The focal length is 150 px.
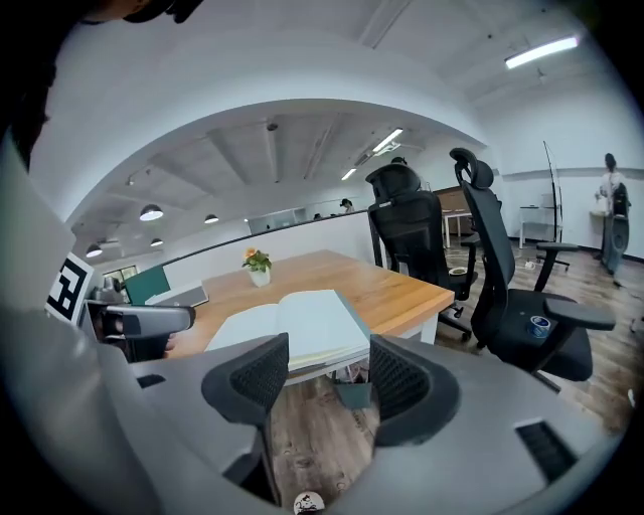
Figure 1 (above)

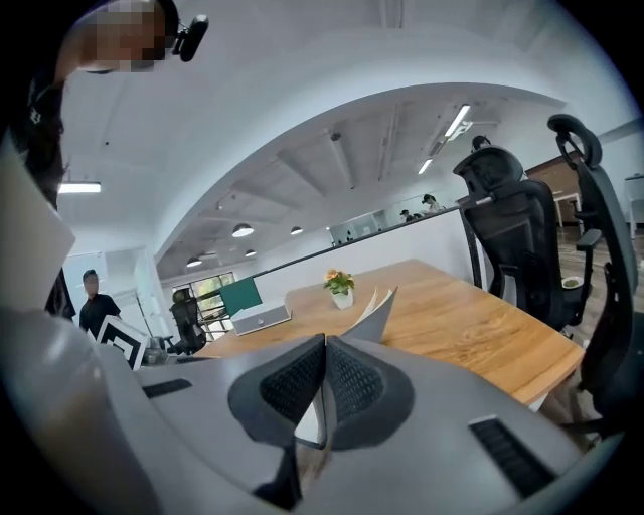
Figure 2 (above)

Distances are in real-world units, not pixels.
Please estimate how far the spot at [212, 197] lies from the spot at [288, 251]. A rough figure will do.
4.8 m.
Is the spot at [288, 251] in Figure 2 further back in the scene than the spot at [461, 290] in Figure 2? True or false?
True.
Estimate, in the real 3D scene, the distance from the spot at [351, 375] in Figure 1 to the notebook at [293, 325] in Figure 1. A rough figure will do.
0.6 m.
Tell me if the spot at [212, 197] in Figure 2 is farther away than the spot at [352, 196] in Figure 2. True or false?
False.
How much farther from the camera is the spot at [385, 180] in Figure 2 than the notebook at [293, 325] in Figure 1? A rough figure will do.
4.9 m.
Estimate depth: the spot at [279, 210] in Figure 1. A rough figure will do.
5.5 m.
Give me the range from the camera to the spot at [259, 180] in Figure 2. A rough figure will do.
3.7 m.
